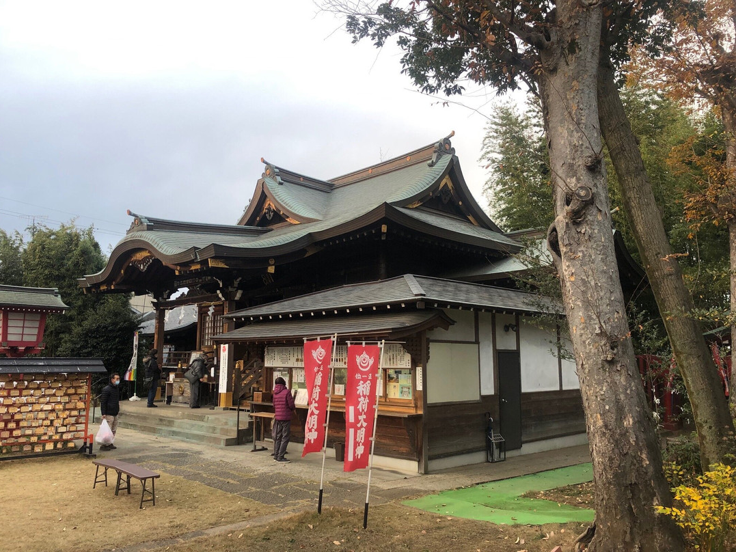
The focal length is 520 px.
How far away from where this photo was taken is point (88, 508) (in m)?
7.06

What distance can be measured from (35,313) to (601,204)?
15.6 meters

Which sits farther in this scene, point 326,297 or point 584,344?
point 326,297

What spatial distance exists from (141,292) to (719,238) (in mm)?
20012

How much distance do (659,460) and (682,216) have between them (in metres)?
14.5

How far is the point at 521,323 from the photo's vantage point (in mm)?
12190

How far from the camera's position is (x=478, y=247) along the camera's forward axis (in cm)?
1463

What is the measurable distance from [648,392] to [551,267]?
308 inches

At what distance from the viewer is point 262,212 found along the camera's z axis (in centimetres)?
1865

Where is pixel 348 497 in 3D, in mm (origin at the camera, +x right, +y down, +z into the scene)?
(-279, 3220, 7636)

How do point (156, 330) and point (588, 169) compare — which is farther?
point (156, 330)

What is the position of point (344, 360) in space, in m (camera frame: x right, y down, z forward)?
(-0.49, 1.79, 11.12)

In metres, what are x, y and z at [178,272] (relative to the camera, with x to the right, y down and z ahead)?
(-5.49, -0.09, 15.22)

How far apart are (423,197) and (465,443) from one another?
7614mm

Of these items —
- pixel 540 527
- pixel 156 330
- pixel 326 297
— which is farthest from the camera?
pixel 156 330

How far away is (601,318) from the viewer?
494 cm

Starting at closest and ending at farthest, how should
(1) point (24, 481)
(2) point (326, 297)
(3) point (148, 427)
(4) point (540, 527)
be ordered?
1. (4) point (540, 527)
2. (1) point (24, 481)
3. (2) point (326, 297)
4. (3) point (148, 427)

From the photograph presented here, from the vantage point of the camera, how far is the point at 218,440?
40.5ft

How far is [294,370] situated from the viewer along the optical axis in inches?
487

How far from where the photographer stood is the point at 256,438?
1244 cm

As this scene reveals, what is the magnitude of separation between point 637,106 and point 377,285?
10.8 metres

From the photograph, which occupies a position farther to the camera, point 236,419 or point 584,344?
point 236,419

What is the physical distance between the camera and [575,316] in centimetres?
512
